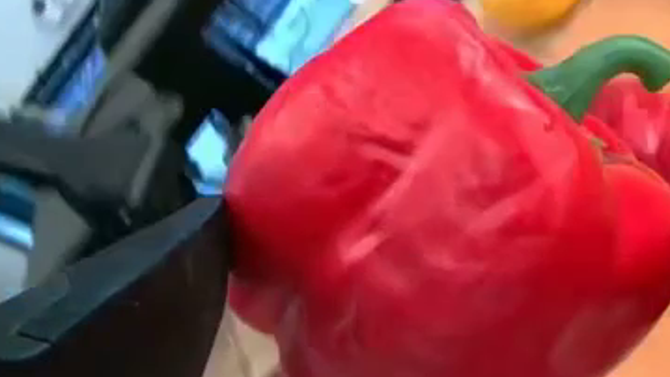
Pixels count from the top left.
The straight-line distance between the gripper tips and the red pepper is 0.024 m.
